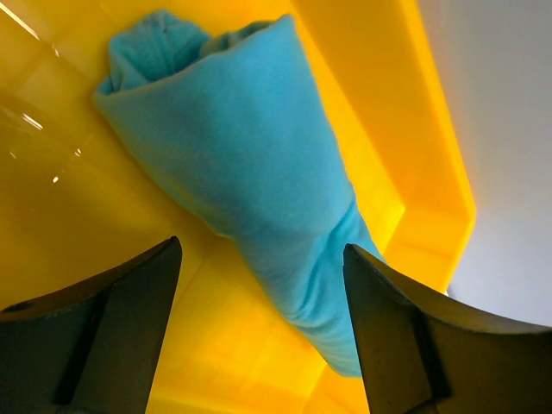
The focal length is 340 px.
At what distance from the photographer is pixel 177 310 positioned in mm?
179

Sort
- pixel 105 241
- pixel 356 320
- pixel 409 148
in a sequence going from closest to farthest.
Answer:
pixel 356 320
pixel 105 241
pixel 409 148

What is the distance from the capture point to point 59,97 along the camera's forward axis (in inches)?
4.89

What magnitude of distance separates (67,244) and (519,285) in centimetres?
42.3

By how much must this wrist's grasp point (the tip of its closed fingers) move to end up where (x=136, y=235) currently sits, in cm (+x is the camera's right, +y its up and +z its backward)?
(-5.8, 0.6, -0.6)

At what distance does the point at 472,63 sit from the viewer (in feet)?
0.64

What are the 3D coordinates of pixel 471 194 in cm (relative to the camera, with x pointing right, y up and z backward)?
(16.3, 1.2, -27.8)

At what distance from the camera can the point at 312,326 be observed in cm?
19.4

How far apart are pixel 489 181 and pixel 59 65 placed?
0.29m

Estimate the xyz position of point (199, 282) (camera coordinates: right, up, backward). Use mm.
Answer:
(-41, -40, -185)

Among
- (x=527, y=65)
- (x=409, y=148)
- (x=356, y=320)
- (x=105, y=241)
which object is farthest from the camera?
(x=409, y=148)

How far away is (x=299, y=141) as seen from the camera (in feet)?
0.45

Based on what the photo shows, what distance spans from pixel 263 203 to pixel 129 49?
0.08 meters

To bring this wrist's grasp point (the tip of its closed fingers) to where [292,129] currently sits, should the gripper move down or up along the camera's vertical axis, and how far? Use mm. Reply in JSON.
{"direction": "up", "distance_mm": 49}

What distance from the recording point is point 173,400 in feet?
0.61

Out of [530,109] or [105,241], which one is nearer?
[105,241]

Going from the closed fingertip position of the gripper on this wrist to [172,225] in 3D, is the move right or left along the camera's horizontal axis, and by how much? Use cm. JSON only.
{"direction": "left", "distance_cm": 4.5}

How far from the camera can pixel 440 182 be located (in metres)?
0.27

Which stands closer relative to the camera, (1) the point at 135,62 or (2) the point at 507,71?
(1) the point at 135,62

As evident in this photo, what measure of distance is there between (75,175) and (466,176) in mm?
261

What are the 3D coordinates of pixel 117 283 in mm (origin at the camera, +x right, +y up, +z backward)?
(-44, -21, -93)

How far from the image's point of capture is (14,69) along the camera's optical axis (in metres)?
0.11

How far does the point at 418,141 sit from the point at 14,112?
0.745 ft

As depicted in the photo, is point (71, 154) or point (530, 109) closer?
point (71, 154)

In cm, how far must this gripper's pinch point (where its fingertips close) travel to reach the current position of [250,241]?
0.9

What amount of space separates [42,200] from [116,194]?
2.7 cm

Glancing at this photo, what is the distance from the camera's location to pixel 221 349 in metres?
0.21
